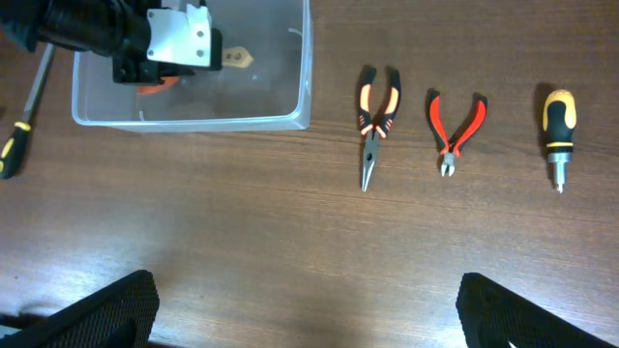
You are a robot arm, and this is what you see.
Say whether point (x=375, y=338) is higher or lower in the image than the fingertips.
lower
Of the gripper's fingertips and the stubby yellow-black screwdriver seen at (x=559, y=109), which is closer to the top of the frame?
the stubby yellow-black screwdriver seen at (x=559, y=109)
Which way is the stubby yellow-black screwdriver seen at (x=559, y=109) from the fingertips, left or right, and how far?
right: 293 millimetres
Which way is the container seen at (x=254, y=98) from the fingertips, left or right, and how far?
left: 81 millimetres
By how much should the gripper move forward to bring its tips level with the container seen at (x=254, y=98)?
about 403 millimetres
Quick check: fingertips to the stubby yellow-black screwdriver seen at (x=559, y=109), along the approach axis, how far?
about 291 millimetres
